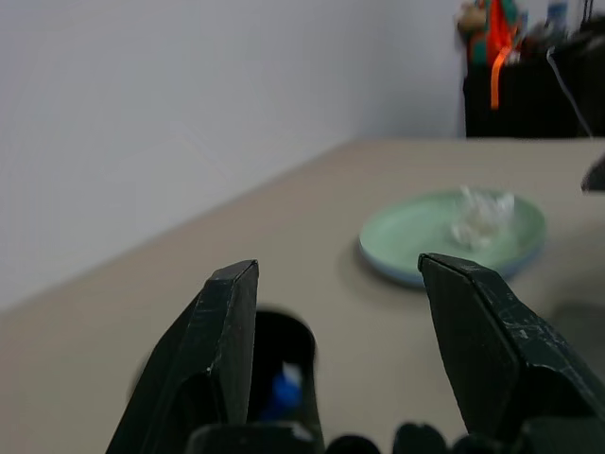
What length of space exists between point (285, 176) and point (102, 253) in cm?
37.9

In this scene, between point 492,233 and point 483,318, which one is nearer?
point 483,318

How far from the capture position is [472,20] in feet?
3.73

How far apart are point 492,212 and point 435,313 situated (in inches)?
14.69

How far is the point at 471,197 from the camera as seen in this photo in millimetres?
454

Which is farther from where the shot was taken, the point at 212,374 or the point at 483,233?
the point at 483,233

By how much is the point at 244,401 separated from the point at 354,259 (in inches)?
14.45

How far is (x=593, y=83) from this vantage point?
0.95 m

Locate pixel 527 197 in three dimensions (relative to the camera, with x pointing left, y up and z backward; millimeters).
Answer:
(-284, 41, -467)

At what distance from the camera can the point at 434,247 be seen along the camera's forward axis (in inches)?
16.04

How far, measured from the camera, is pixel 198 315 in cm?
7.0

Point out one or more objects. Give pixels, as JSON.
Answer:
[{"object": "blue marker cap", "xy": [282, 391]}]

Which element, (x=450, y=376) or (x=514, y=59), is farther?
(x=514, y=59)

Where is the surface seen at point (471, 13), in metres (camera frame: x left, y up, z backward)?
(-0.521, 0.668, -1.134)

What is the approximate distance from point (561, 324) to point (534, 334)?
0.28m

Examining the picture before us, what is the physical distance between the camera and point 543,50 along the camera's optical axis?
1.00 m

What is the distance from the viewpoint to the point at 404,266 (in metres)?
0.36

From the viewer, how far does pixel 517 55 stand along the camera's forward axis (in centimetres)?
107.1
